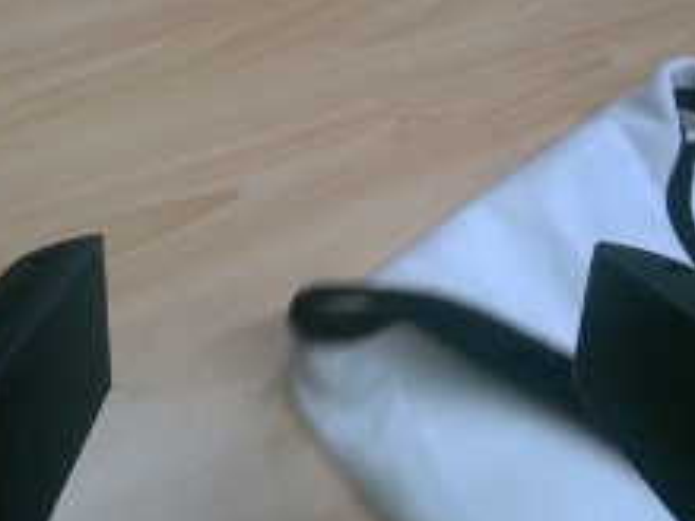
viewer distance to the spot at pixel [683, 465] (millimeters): 83
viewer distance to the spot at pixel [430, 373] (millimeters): 181
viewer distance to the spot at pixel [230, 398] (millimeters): 172
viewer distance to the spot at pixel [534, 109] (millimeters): 268
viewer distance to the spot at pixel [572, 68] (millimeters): 289
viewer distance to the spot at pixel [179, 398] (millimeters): 170
